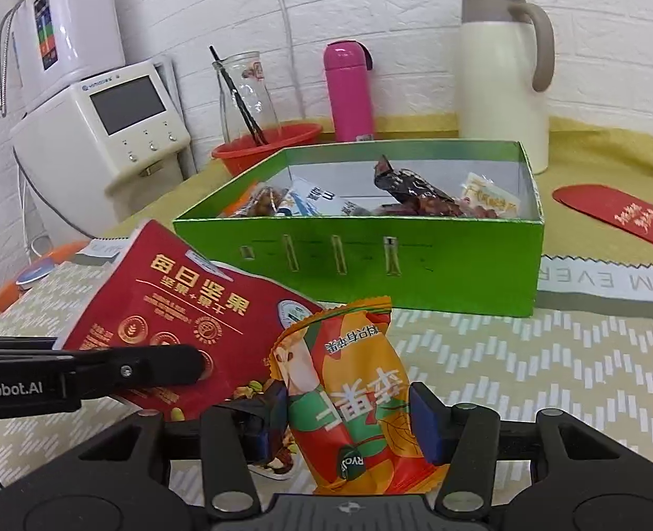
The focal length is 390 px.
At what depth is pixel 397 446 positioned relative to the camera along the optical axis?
123mm

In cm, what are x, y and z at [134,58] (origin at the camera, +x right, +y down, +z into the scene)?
(-46.7, -50.2, 76.8)

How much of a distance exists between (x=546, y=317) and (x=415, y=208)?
13.3cm

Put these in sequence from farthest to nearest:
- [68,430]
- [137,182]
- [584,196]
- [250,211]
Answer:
[137,182] → [584,196] → [250,211] → [68,430]

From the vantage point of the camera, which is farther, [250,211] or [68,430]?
[250,211]

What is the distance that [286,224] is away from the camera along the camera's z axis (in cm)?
26.6

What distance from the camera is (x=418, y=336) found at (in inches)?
9.54

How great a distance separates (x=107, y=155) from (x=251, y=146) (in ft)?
0.93

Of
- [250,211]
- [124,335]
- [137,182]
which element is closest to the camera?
[124,335]

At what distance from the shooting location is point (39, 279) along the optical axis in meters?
0.66

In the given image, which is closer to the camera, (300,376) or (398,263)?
(300,376)

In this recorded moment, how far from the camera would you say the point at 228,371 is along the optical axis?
183 mm

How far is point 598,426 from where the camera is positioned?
0.15 metres

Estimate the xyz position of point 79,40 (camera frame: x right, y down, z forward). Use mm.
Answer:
(-496, -454, 569)

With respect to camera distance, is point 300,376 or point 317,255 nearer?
point 300,376

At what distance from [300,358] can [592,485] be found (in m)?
0.11

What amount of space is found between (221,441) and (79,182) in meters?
0.82

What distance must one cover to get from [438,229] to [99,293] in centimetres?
18.9

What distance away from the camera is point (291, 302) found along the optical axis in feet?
0.70

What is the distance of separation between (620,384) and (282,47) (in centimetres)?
70.5

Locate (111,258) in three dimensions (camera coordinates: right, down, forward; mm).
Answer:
(-286, -13, 466)

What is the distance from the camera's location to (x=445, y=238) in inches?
8.92

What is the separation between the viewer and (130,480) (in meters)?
0.06
